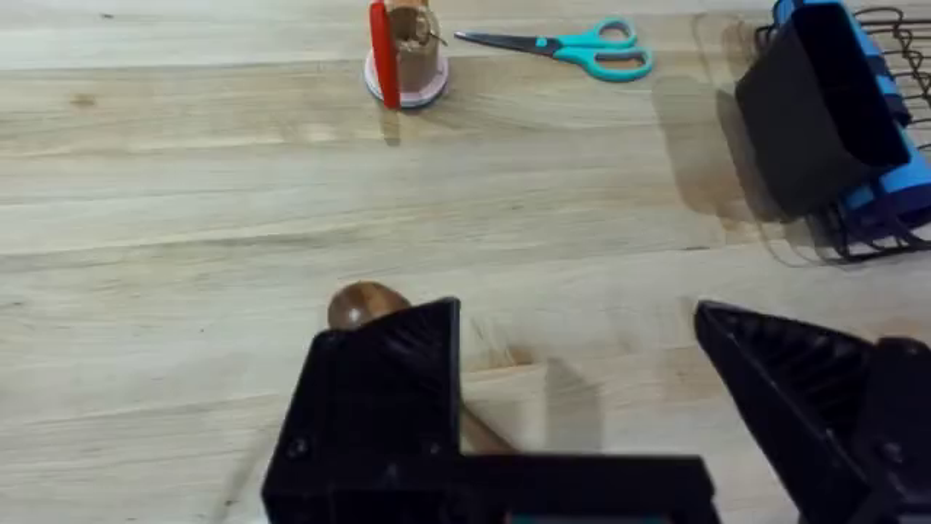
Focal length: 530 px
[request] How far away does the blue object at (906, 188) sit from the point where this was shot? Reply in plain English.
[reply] The blue object at (906, 188) sits 0.444 metres from the camera.
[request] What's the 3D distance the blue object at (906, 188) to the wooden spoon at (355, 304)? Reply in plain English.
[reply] The blue object at (906, 188) and the wooden spoon at (355, 304) sit about 0.468 metres from each other.
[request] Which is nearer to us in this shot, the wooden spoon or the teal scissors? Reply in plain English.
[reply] Comparing the wooden spoon with the teal scissors, the nearer to the camera is the wooden spoon.
